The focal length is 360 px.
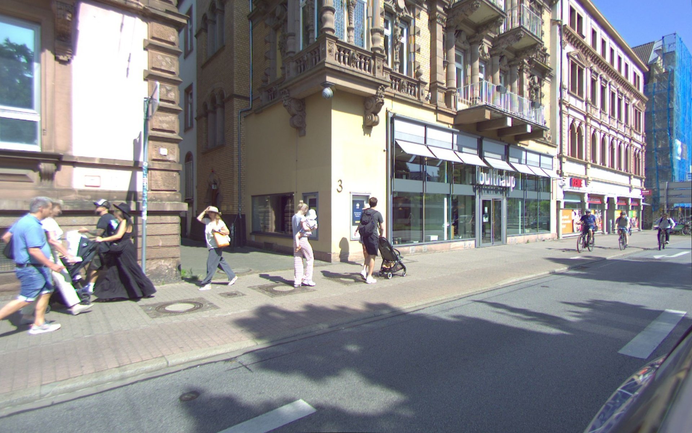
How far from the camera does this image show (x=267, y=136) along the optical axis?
1365 cm

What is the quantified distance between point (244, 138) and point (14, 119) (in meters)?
9.07

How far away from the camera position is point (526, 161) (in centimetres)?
1828

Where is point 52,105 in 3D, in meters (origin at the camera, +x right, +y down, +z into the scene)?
(-5.27, -1.87, 6.53)

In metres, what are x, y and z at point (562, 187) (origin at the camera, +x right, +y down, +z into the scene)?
(13.54, -1.45, 21.91)

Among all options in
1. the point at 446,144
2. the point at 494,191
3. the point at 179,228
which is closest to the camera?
the point at 179,228

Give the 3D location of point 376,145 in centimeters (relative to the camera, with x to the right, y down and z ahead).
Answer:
(115, -212, 1175)

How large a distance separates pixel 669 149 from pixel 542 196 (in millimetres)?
30925

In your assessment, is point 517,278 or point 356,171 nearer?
point 517,278

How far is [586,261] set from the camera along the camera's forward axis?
1193 centimetres

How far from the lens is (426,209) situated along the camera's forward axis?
1509 cm

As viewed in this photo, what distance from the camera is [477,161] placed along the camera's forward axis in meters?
14.5

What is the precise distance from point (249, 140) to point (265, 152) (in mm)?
1528

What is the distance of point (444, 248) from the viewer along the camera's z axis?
46.0 ft

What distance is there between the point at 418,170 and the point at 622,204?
30242 millimetres

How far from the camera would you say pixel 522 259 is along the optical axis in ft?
39.4

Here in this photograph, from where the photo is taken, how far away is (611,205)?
3031cm

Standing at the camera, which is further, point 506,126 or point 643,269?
point 506,126

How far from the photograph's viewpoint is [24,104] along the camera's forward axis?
644 cm

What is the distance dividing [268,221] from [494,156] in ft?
34.5

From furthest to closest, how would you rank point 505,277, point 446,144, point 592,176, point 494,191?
1. point 592,176
2. point 494,191
3. point 446,144
4. point 505,277

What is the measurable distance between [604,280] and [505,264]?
8.52 feet

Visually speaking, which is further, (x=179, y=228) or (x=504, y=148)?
(x=504, y=148)
